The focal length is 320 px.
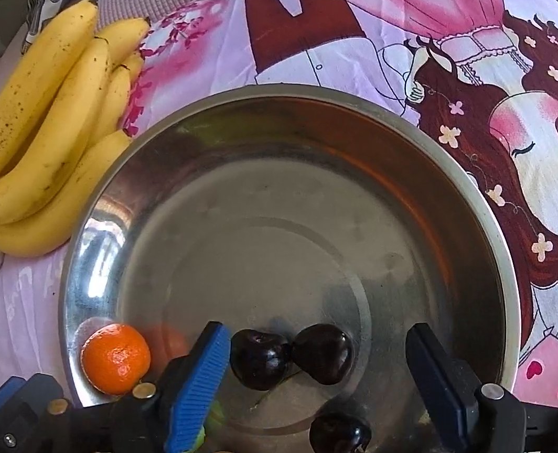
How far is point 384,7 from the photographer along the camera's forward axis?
0.646 ft

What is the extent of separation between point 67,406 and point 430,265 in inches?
6.08

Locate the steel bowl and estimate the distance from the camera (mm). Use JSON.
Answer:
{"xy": [467, 196], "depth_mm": 115}

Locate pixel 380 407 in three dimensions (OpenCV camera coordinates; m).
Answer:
(0.047, 0.086, 0.131)

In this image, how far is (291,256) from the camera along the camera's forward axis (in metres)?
0.164

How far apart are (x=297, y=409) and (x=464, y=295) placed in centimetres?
9.7

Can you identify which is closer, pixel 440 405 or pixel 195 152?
pixel 440 405

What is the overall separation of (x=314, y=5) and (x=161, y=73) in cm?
13.7

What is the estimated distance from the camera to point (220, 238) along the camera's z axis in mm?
176

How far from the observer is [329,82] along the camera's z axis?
18.8 centimetres

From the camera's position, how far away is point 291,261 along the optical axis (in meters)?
0.163

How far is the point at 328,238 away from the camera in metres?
0.161

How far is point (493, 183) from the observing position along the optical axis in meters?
0.140

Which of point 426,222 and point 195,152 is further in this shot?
point 195,152

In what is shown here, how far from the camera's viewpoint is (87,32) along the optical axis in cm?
15.4

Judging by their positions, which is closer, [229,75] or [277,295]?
[277,295]

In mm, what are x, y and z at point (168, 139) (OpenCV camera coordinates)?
(-63, -49, 170)

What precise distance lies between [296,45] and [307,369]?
206 mm
